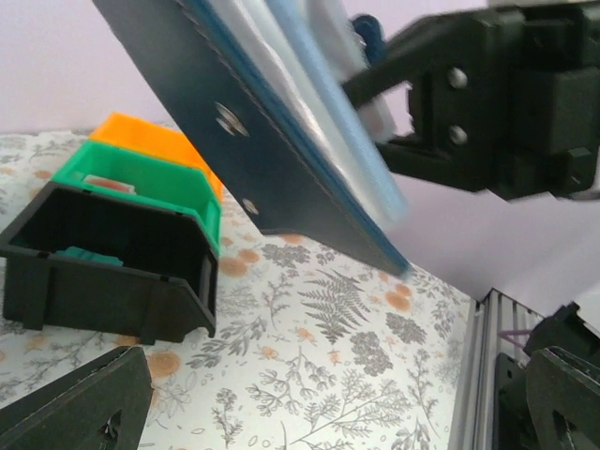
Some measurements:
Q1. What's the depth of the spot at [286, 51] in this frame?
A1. ~88 mm

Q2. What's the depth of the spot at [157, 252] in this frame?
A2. ~460 mm

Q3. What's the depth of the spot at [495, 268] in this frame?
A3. ~738 mm

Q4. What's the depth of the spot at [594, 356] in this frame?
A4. ~376 mm

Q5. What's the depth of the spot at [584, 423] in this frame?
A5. ~70 mm

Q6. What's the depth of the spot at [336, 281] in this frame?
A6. ~587 mm

